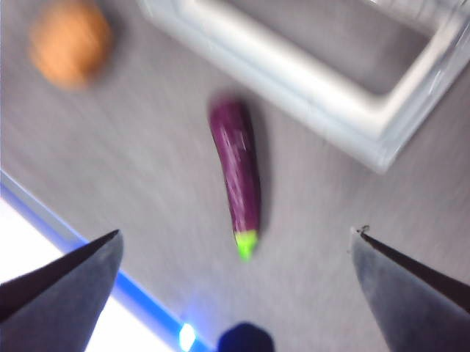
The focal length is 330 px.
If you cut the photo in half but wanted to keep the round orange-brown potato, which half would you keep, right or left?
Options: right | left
left
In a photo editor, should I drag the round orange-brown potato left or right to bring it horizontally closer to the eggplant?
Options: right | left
right
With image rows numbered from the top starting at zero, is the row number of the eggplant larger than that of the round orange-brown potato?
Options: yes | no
yes
